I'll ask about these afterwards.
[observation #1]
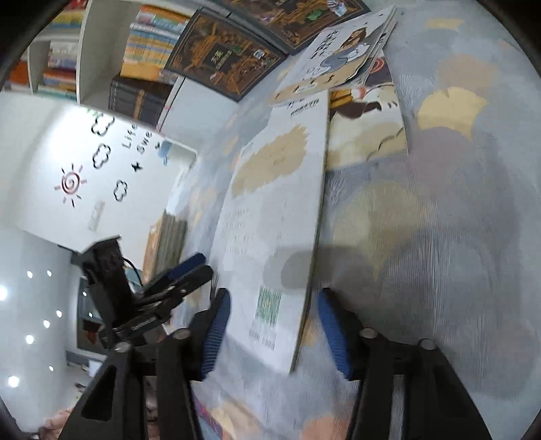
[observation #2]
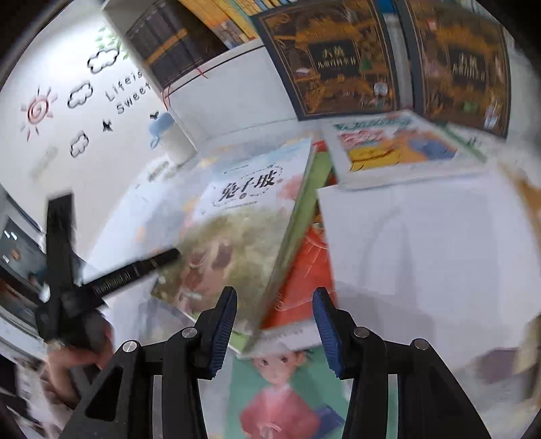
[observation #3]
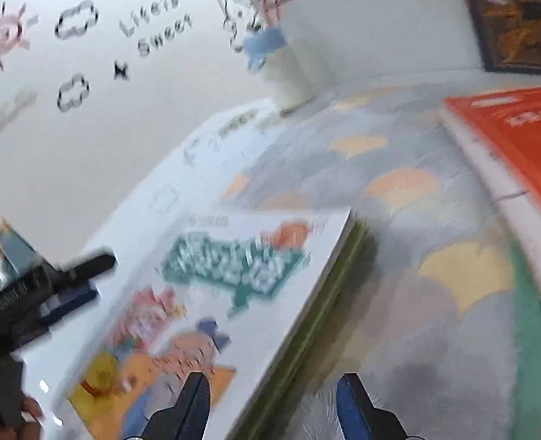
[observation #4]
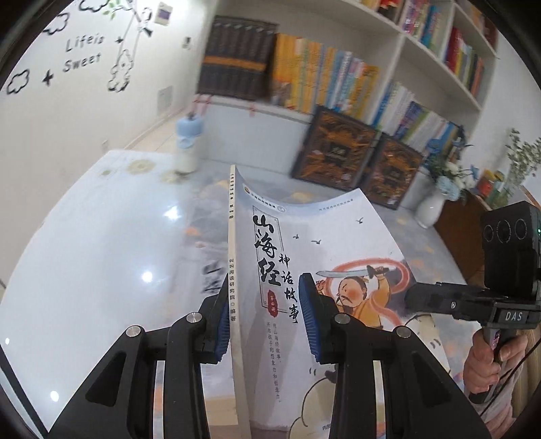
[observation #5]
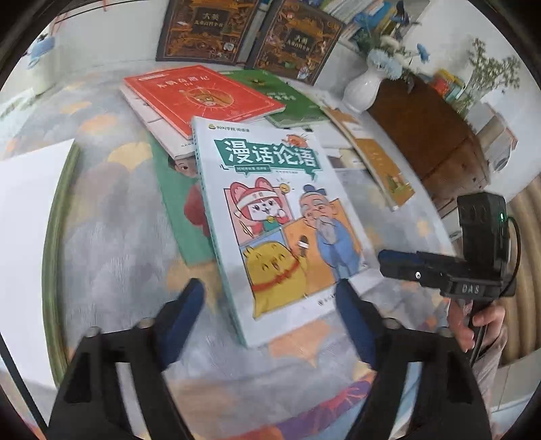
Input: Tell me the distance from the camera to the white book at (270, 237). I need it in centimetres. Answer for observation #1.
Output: 14.7 centimeters
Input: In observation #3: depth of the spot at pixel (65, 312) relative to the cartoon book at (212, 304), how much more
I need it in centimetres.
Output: 6.8 centimeters
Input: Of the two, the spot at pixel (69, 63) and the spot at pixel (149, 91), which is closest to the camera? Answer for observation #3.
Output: the spot at pixel (69, 63)
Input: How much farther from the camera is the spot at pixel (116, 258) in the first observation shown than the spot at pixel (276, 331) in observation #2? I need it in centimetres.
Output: 8.3 centimeters
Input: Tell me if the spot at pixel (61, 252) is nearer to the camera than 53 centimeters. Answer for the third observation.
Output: no
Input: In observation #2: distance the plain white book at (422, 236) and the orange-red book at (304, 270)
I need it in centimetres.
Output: 9.2 centimeters
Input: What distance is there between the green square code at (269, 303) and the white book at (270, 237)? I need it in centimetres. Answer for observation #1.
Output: 4.6 centimeters
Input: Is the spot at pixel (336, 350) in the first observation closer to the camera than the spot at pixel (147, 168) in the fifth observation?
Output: yes
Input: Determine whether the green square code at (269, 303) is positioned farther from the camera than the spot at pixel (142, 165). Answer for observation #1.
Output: no
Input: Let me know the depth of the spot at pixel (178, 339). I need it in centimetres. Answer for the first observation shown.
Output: 6.8 centimeters
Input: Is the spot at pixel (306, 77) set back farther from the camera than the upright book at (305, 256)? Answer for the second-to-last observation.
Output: yes
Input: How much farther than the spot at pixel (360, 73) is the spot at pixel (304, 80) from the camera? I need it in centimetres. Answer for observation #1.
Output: 7.1 centimeters
